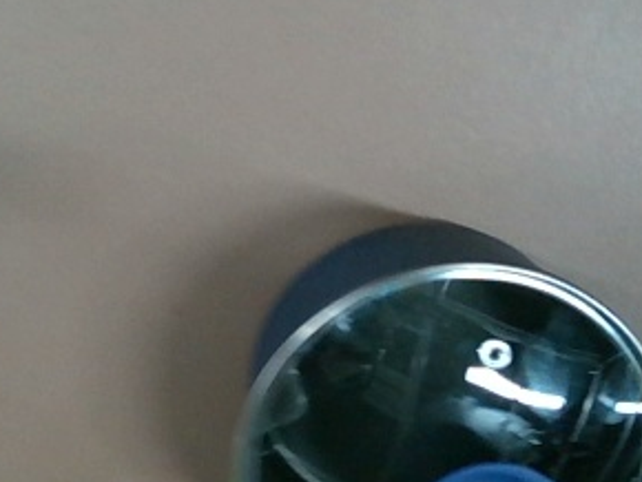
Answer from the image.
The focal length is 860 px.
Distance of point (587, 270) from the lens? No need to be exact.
42 centimeters
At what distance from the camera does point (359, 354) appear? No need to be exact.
39 centimeters
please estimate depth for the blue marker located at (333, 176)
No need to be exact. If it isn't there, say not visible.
not visible
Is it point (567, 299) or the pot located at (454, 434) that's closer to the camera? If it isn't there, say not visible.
Point (567, 299)
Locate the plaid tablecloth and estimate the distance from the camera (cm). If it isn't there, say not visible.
not visible
